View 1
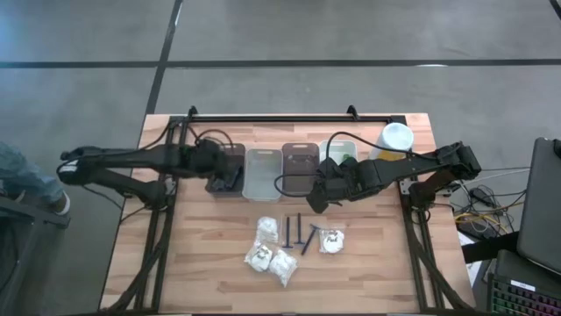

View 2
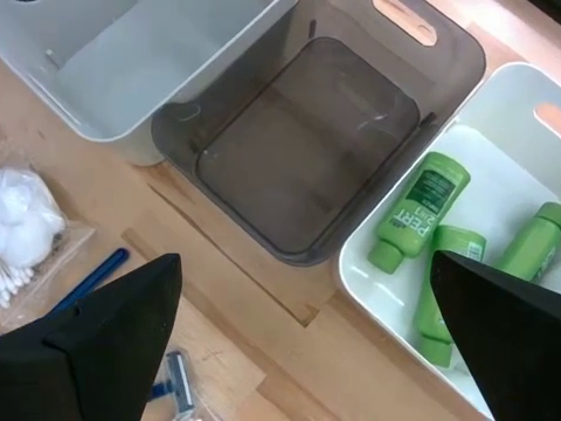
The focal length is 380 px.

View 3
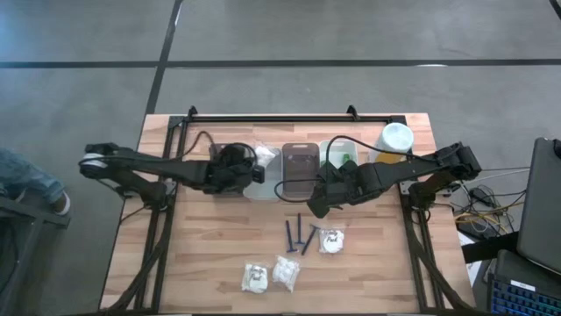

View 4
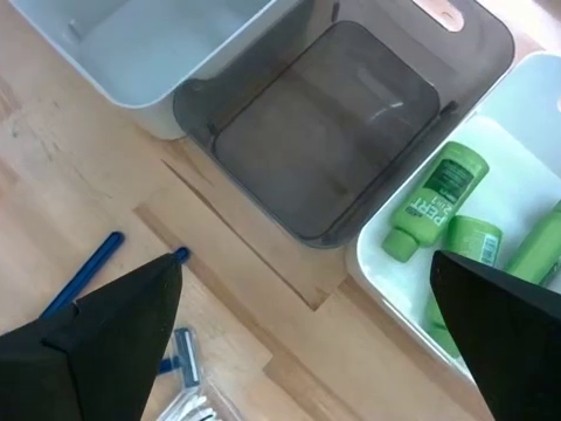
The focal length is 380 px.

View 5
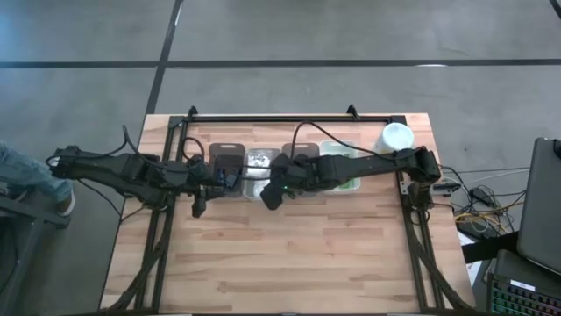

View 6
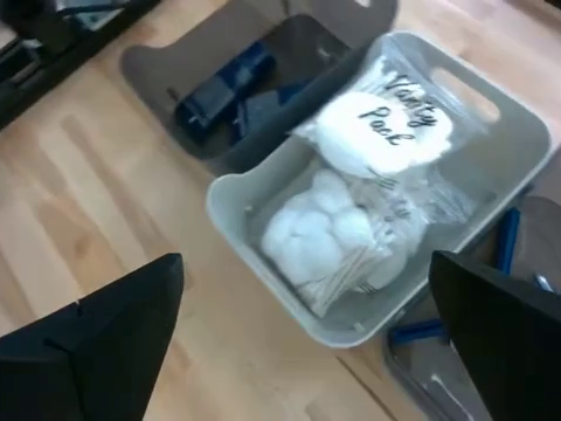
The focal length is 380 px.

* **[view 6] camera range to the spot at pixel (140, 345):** 8.0 cm
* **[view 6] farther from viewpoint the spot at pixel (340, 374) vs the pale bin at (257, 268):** the spot at pixel (340, 374)
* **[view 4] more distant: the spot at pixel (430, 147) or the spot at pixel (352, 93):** the spot at pixel (352, 93)
